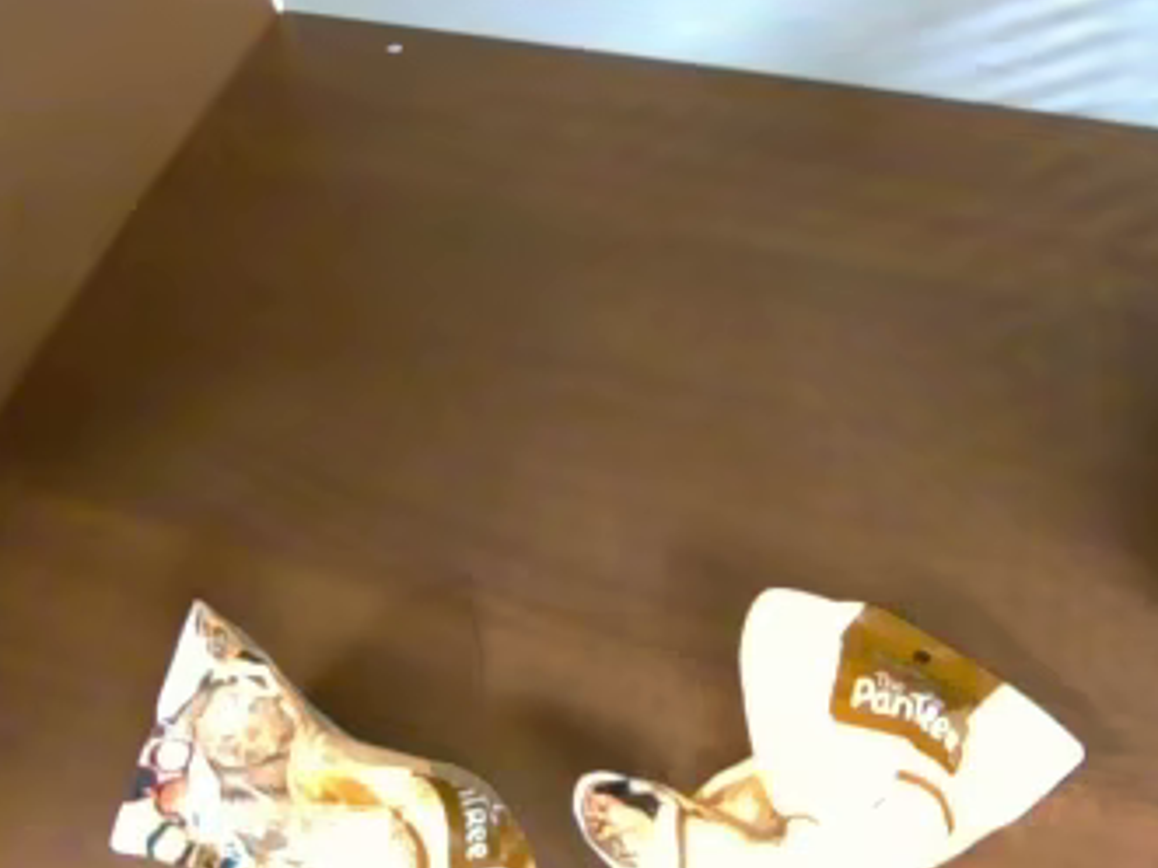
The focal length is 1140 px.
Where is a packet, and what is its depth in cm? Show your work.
Position in the image: (330, 820)
Endpoints: (156, 726), (529, 858)
Apparent size = √((529 − 156)² + (858 − 726)²) = 396 px
True size ≈ 17.7 cm
Depth = focal length × true size ÷ apparent size = 1140 × 17.7 ÷ 396 = 51.0 cm
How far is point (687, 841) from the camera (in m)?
0.45
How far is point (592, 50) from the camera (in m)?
0.79
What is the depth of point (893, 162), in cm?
69.9
